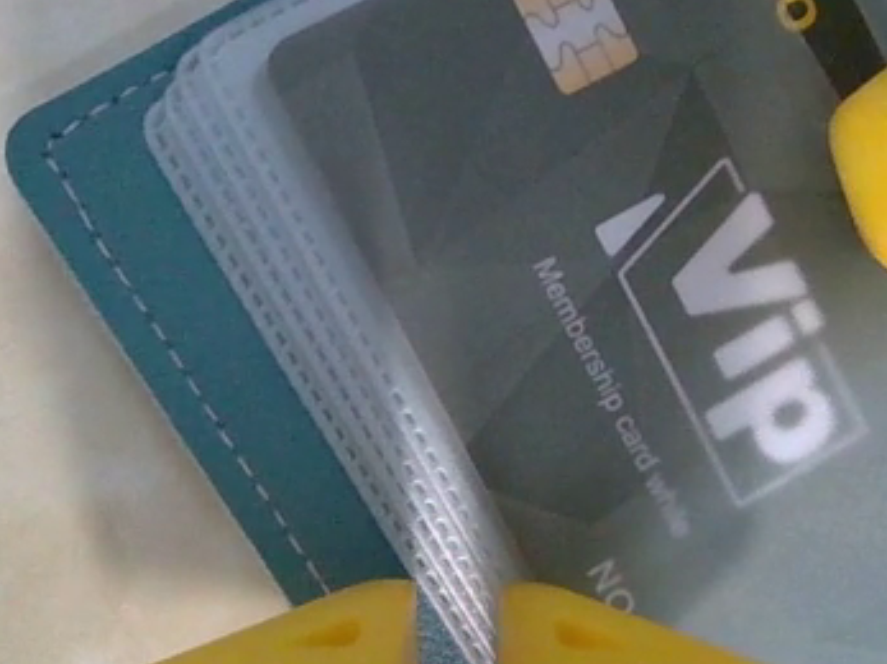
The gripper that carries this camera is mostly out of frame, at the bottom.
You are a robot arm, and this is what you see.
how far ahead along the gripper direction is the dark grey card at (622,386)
1.0 cm
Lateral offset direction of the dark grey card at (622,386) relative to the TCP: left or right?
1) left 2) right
2
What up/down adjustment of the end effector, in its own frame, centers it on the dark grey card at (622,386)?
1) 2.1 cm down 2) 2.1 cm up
2
